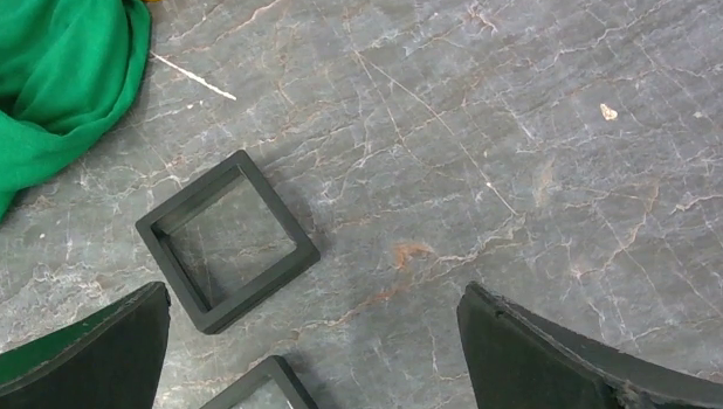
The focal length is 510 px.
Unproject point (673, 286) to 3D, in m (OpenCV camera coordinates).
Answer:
(0.142, 0.038, 0.242)

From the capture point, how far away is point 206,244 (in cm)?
26.6

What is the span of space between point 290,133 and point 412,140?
0.220ft

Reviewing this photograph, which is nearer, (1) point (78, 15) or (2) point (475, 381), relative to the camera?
(2) point (475, 381)

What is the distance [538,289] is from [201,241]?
0.173 m

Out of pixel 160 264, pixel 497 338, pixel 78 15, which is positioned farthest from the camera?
pixel 78 15

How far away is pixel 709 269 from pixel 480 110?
0.425ft

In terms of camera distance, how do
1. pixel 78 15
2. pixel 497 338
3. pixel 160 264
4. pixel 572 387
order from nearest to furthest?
1. pixel 572 387
2. pixel 497 338
3. pixel 160 264
4. pixel 78 15

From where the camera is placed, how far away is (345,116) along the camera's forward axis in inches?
11.13

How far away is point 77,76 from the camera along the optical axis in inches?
11.08

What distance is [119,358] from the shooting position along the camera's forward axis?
0.106m

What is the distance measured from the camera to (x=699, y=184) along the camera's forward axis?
0.838 feet

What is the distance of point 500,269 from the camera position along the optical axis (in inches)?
9.86

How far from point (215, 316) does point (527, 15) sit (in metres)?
0.232

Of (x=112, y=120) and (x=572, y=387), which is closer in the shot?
(x=572, y=387)

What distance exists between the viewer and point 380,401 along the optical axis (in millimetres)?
236

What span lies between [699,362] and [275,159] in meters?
0.223

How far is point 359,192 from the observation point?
26.8 cm

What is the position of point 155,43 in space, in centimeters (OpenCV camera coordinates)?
(-12.9, -10.0, 31.0)

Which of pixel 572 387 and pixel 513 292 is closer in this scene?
pixel 572 387

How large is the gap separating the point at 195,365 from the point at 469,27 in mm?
235

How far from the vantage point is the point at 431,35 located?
0.963ft

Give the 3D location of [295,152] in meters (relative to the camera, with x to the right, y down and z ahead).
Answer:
(-0.037, -0.028, 0.279)
